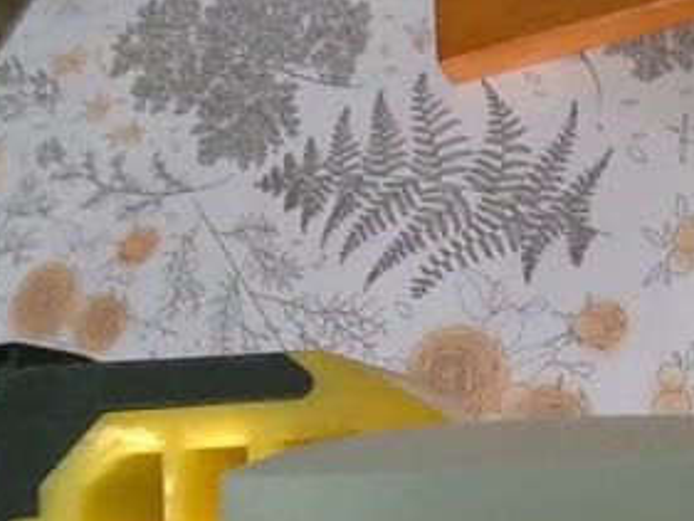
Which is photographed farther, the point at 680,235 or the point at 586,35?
the point at 586,35

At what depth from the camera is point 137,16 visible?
20.74 inches

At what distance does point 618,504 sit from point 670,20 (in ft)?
1.11

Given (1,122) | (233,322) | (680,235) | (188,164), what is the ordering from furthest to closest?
1. (1,122)
2. (188,164)
3. (233,322)
4. (680,235)

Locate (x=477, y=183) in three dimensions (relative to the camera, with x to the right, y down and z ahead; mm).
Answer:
(53, -31, 386)

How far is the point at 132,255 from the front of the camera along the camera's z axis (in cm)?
45.5

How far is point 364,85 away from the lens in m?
0.43

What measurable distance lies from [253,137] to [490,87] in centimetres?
11.5

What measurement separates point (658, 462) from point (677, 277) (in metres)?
0.28

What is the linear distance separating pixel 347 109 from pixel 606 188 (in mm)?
129

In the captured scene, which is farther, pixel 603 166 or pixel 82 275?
pixel 82 275

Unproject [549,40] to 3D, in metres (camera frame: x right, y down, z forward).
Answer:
(0.082, -0.088, 0.384)

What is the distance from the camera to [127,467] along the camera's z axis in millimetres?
128

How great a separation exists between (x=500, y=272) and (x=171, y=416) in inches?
9.97

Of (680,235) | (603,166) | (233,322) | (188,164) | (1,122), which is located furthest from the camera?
(1,122)

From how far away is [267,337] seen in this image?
402 mm

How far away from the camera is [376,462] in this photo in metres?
0.08

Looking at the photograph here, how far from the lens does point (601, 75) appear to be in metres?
0.38

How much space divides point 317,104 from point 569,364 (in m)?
0.18

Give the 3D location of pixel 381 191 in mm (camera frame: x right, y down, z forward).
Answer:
(15, -29, 405)

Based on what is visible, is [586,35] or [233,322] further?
[233,322]

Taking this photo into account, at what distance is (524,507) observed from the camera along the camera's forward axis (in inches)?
2.84

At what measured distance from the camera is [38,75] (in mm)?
545
